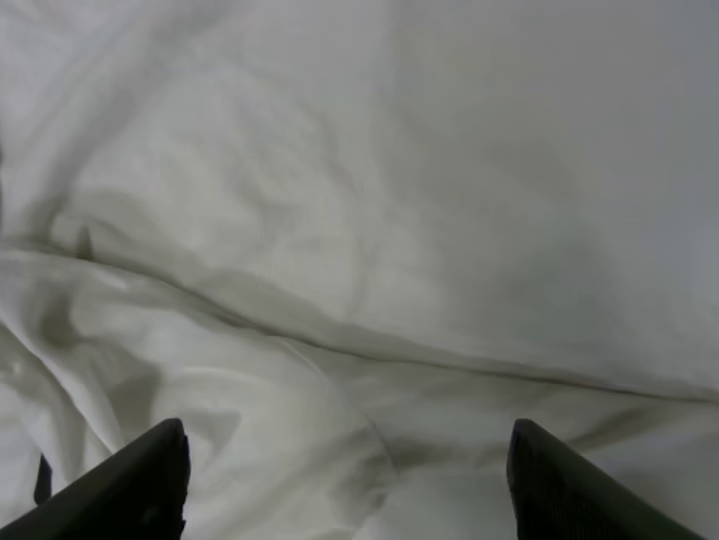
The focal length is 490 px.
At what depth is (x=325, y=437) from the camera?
216 millimetres

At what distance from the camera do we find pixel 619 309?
22.7 cm

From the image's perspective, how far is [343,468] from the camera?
8.67 inches

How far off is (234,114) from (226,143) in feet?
0.036

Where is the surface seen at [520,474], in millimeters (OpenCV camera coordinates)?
(30, 38, 89)

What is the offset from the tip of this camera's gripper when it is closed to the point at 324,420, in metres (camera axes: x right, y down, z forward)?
(-0.013, 0.032, 0.119)

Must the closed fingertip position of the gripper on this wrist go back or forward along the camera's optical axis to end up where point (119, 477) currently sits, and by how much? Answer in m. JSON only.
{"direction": "back", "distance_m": 0.027}

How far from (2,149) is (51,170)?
0.058ft

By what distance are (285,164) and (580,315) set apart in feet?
0.487

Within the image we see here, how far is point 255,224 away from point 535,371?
0.469 ft

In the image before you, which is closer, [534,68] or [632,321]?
[534,68]

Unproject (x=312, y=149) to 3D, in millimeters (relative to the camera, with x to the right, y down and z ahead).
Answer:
(-19, -47, 191)

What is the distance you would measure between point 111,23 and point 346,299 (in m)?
0.135

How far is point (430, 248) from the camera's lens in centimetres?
20.6

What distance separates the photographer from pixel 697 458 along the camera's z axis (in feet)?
0.823

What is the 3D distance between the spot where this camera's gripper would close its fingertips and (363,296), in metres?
0.113

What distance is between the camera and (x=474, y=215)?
206 millimetres

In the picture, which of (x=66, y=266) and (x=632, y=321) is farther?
(x=632, y=321)

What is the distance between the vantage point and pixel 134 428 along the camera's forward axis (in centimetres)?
20.1

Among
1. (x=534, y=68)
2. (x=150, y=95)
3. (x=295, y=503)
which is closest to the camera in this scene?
(x=150, y=95)

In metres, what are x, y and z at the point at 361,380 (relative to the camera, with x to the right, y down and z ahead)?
(0.001, 0.048, 0.213)

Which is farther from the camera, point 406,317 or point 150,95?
point 406,317

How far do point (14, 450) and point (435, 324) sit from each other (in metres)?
0.183

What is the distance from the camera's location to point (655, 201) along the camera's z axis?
21.9 cm

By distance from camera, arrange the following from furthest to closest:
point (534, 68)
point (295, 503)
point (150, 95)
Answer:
point (295, 503) > point (534, 68) > point (150, 95)

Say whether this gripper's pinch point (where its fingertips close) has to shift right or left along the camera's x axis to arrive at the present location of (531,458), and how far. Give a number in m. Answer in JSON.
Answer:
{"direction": "right", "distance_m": 0.032}

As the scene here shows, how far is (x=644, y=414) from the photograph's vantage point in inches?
9.45
